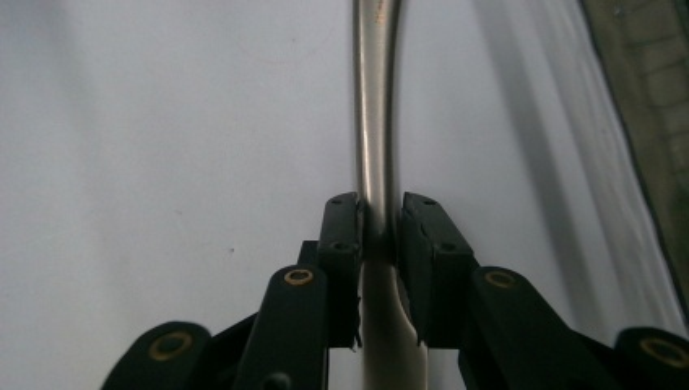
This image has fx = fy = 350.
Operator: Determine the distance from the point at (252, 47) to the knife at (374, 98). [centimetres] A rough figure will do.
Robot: 5
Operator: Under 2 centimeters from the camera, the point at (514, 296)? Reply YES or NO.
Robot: NO.
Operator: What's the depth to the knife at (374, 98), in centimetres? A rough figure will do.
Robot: 10
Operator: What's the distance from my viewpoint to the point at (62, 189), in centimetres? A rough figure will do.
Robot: 12
